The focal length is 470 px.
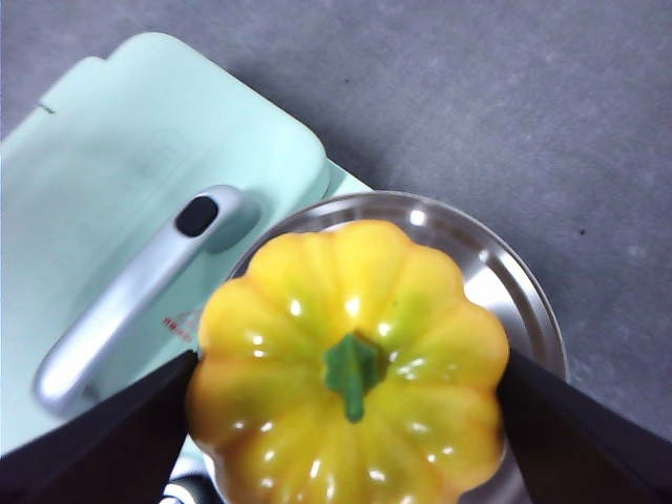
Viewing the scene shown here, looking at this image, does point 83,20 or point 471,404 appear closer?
point 471,404

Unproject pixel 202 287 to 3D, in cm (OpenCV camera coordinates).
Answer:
(-7.9, 2.0, 26.3)

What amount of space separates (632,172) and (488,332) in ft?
1.14

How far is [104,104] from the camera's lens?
0.983 ft

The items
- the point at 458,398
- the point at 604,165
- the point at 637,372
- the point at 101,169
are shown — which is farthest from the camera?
the point at 604,165

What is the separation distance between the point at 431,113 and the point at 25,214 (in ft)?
0.97

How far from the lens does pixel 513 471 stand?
24.7 cm

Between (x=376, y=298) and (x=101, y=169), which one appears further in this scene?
(x=101, y=169)

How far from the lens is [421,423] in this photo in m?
0.09

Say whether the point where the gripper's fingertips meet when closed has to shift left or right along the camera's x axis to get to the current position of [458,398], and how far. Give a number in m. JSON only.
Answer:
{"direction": "right", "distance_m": 0.021}

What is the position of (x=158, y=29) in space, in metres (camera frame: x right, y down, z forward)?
(-0.165, -0.195, 0.421)

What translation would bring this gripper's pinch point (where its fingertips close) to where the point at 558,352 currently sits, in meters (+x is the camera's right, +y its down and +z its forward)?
(0.088, 0.013, 0.074)

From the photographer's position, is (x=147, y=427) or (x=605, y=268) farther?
(x=605, y=268)

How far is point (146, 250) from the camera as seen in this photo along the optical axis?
0.23 m

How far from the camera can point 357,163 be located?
1.251ft

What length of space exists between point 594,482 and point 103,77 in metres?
0.34

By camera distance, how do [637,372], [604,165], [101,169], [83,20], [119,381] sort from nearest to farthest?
[119,381]
[101,169]
[637,372]
[604,165]
[83,20]

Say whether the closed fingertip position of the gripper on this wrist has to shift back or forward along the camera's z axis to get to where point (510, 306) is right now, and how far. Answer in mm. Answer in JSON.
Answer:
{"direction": "forward", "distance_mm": 81}

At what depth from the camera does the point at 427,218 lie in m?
0.21

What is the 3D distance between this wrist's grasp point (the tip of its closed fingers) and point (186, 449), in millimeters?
195

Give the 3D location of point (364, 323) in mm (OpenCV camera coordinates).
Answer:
(4, 15, 96)

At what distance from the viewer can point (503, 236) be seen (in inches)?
14.27

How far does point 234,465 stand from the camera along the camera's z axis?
8.9 cm

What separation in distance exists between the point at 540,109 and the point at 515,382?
345 millimetres

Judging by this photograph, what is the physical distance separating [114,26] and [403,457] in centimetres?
46.2

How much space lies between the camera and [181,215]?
23.4 centimetres

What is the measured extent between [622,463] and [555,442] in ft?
0.06
